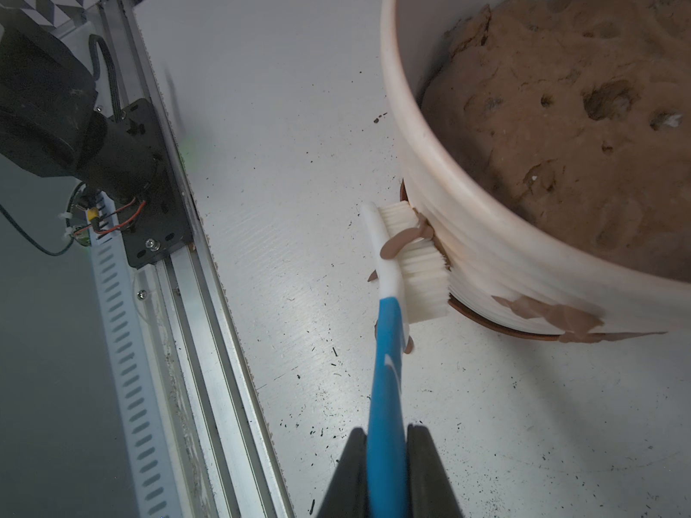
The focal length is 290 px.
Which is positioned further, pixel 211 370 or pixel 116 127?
pixel 116 127

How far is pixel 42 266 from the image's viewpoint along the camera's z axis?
0.34 metres

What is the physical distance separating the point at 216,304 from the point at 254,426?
0.362 feet

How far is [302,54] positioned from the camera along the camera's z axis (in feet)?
1.10

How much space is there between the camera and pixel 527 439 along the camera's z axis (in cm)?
20.3

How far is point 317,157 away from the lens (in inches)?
11.83

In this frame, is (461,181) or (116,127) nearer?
(461,181)

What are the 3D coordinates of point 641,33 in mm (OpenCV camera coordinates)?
(130, -93, 122)

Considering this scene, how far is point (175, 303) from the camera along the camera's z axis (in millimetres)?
297

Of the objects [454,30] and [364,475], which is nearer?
[364,475]

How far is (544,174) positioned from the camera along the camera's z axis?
0.12 meters

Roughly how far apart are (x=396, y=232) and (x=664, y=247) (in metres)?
0.10

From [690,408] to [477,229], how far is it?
9.96 inches

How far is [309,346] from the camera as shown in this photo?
0.846 feet

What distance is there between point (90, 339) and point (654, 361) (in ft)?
1.63

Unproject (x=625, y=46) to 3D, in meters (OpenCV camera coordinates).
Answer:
(0.123, -0.088, 0.122)

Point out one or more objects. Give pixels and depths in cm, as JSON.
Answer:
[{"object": "brush", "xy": [391, 358], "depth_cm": 8.8}]

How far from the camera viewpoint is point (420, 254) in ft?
0.39
